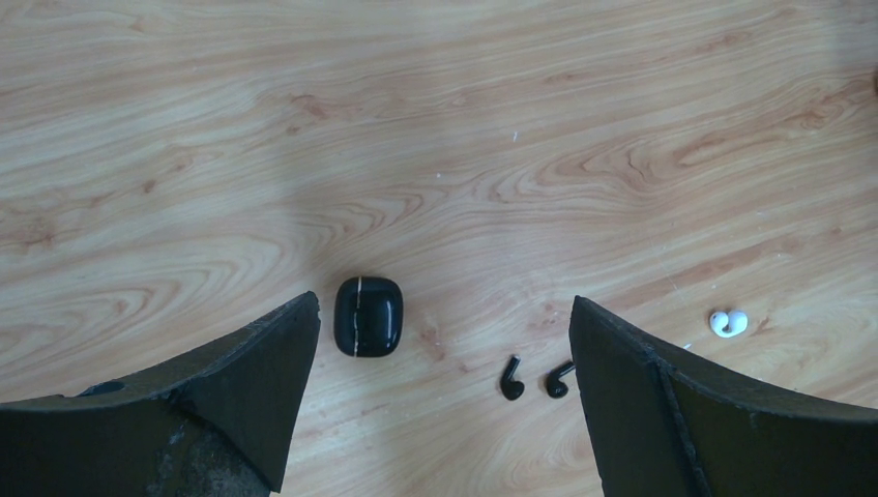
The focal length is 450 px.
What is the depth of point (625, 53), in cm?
34.5
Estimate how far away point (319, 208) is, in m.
0.303
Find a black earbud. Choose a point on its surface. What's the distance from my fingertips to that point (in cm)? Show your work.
Where the fingertips would meet: pixel (442, 305), depth ≈ 14.9 cm
Black earbud: pixel (556, 388), depth ≈ 33.4 cm
Ahead = object depth - fingertip depth = 33.4 - 14.9 = 18.5 cm
Right of the fingertips ≈ 8.3 cm
Down from the fingertips ≈ 8.4 cm
Total distance = √(ahead² + right² + down²) = √(18.5² + 8.3² + 8.4²) = 21.9 cm
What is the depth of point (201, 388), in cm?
7.8
